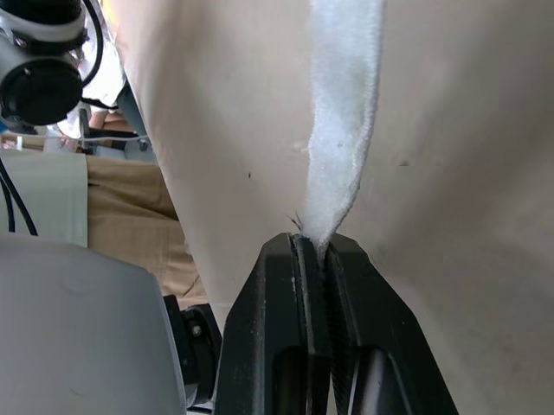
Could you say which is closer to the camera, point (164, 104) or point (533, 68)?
point (533, 68)

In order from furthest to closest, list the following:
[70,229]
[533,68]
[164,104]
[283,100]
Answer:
[70,229], [164,104], [283,100], [533,68]

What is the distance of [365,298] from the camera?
0.069 meters

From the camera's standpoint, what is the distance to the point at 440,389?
2.17 inches

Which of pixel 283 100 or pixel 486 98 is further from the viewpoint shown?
pixel 283 100

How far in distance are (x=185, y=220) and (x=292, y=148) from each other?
99 millimetres

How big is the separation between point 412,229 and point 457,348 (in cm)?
2.8

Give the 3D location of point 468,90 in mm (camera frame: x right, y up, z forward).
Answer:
(42, 26, 74)

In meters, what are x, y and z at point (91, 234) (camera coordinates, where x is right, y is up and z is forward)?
(-0.336, -0.046, 0.598)

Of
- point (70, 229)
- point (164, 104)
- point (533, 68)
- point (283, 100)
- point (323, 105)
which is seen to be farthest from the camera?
point (70, 229)

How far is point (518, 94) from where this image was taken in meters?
0.066

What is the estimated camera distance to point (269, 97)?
0.454 feet

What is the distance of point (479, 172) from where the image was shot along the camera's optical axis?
7.2 centimetres

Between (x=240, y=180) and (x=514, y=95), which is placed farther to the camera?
(x=240, y=180)

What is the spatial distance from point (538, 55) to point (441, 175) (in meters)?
0.029

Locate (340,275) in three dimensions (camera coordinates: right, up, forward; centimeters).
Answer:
(1.3, -1.5, 7.4)

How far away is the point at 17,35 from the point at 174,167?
142 mm

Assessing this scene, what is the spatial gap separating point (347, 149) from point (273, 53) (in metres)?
0.074

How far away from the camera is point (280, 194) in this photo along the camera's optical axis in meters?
0.129

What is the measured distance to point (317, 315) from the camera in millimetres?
64

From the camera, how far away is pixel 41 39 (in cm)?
23.1

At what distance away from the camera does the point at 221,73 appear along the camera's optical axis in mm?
172

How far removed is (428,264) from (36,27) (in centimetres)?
28.1
